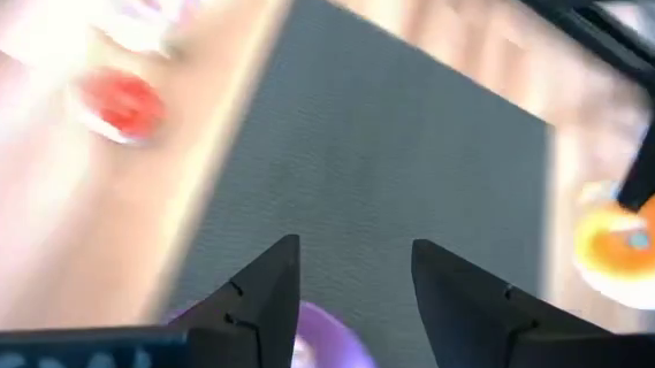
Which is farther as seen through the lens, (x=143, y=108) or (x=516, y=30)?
(x=516, y=30)

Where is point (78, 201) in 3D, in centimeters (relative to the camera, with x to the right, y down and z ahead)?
(-16.9, 1.2, 25.1)

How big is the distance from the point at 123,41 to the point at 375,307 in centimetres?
29.1

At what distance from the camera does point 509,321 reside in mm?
63

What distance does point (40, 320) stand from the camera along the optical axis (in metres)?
0.225

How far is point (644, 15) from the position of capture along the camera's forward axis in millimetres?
594

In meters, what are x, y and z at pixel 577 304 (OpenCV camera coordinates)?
(0.273, 0.132, 0.402)

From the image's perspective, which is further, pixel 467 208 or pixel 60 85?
pixel 467 208

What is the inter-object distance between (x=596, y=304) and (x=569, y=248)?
0.067 m

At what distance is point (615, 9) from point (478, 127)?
0.374m

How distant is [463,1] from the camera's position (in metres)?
0.479

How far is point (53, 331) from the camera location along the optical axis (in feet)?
0.115

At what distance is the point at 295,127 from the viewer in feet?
1.088

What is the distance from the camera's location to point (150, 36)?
28.1 cm

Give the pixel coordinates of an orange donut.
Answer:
[626,242]

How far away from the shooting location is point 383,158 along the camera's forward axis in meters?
0.359

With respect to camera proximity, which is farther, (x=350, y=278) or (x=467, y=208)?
(x=467, y=208)

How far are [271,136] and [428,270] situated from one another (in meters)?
0.246
